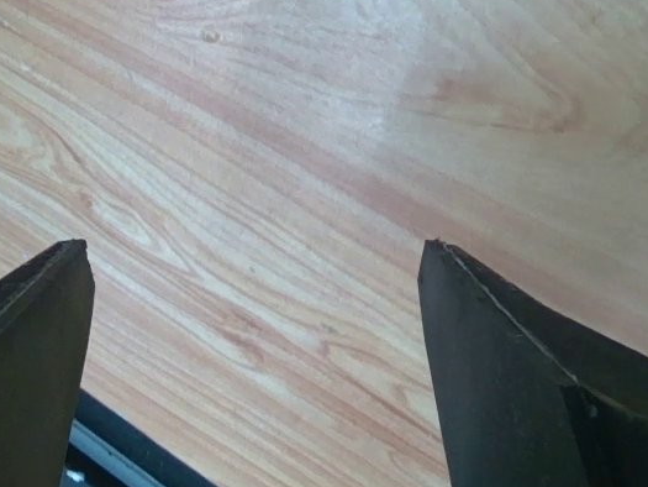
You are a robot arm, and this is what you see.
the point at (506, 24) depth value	18 centimeters
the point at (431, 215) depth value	21 centimeters
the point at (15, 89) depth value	26 centimeters
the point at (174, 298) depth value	26 centimeters
